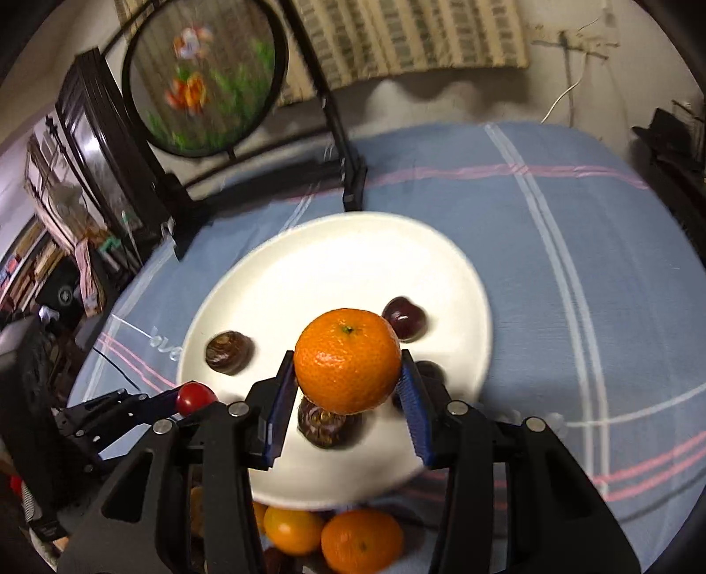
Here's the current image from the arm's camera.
Operator: From which side of the photo should a sideways-moving cover start so that the large orange at 347,353 stays visible longer than the red tomato at 194,395, left or right?
Robot: left
Operator: Starting above the large orange at 347,353, does the gripper need to move left in the image to reach the red tomato at 194,395?
Robot: yes
Operator: A robot reported the large orange at 347,353 as the more distant object compared with the red tomato at 194,395. Was that report accurate?
Robot: no
